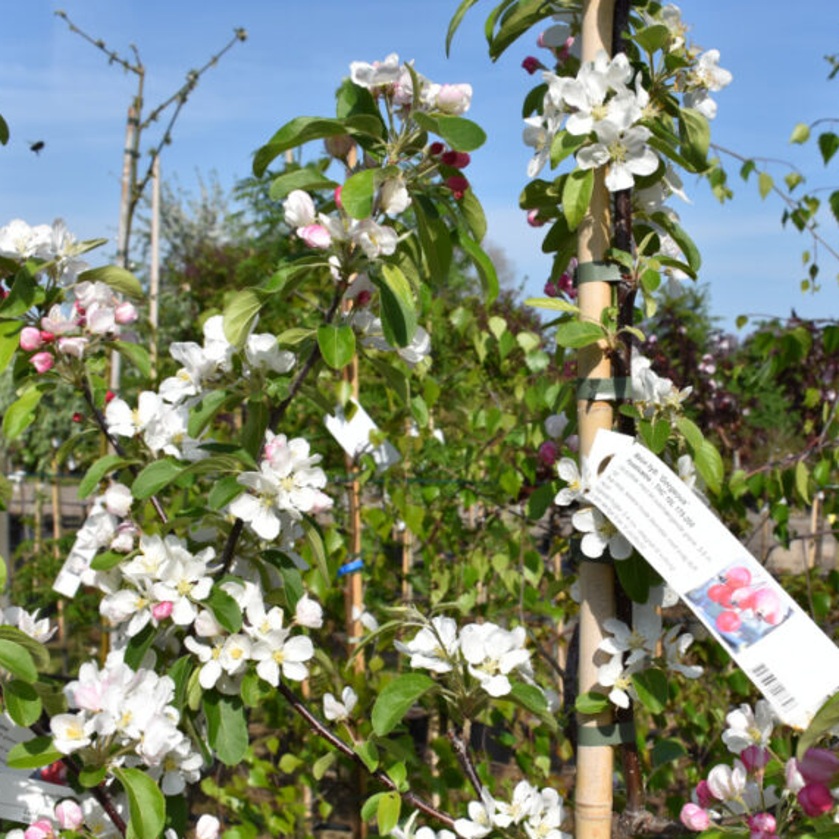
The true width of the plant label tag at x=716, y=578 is 1.6 in.
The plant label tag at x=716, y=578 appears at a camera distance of 26.1 in.
